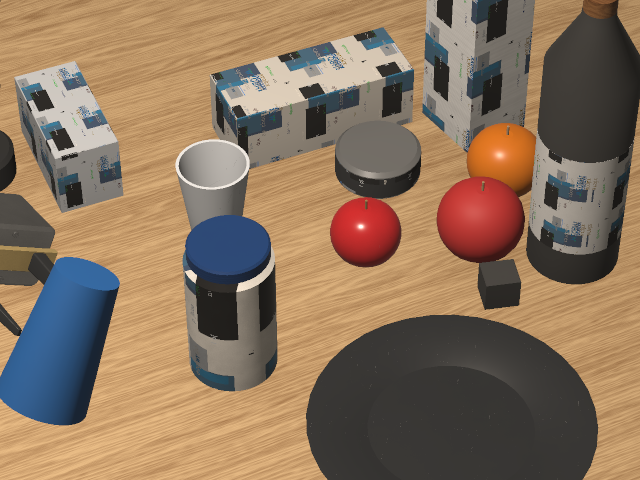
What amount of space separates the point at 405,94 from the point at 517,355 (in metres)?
0.34

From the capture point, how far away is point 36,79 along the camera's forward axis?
2068 millimetres

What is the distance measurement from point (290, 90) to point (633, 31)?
41.3 cm

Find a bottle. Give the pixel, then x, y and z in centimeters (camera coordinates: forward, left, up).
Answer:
(584, 147), at (184.4, -23.4, 8.2)

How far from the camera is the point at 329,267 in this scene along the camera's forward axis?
6.502 ft

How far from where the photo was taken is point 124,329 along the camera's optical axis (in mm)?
1925

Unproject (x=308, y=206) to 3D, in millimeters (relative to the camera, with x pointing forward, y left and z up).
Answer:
(2042, 11, 33)

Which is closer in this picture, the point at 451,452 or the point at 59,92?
the point at 451,452

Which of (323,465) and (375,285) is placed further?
(375,285)

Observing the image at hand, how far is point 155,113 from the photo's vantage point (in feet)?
7.03

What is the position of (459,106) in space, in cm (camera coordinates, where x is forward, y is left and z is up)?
(207.0, -13.9, 13.3)

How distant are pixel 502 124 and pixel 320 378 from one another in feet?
1.11

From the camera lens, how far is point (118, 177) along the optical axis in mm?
2034

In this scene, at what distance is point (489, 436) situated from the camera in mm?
1827

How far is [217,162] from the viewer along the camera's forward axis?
2.00m

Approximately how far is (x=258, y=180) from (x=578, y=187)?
35.1 cm

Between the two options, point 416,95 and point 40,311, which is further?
point 416,95

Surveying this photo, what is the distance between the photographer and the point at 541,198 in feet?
6.29
